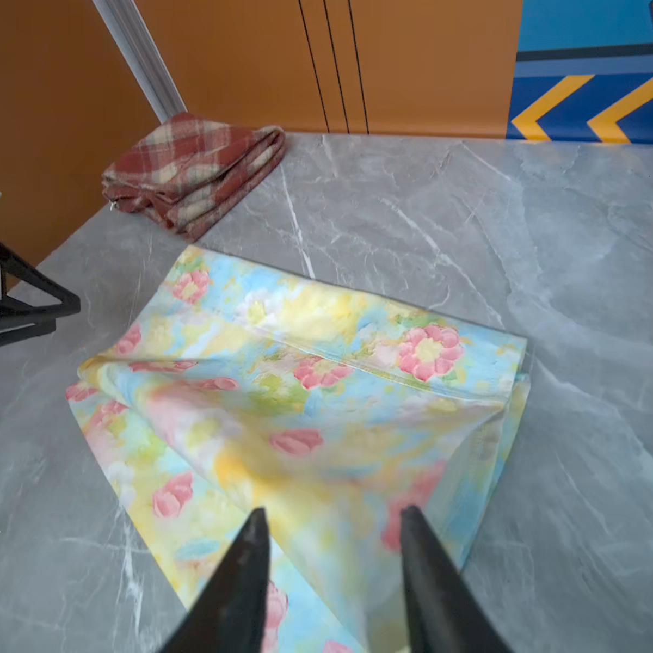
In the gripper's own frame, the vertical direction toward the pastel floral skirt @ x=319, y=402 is down.
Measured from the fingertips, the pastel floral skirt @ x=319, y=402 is 194 millimetres away.
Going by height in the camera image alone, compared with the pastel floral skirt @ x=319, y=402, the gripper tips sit lower.
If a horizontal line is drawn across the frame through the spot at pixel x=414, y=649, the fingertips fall above it.
